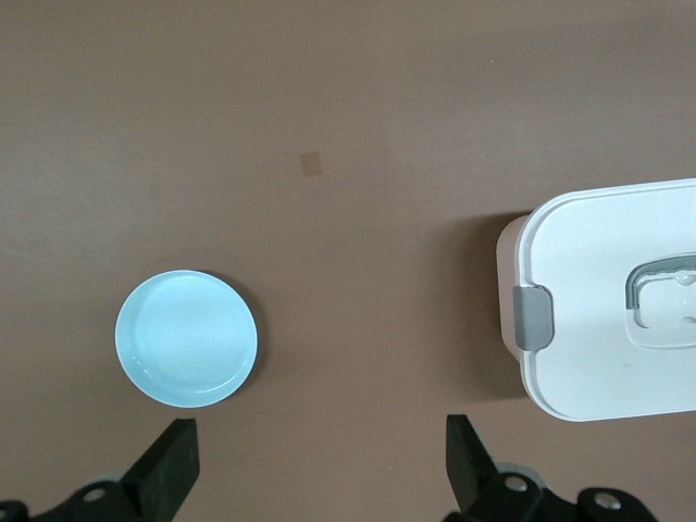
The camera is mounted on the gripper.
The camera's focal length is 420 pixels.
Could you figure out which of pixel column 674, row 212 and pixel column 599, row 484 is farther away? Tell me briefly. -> Pixel column 599, row 484 is more distant.
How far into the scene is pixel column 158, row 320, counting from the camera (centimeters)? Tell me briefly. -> Looks like 56.3cm.
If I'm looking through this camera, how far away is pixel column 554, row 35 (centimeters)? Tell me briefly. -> It's 53.2cm away.
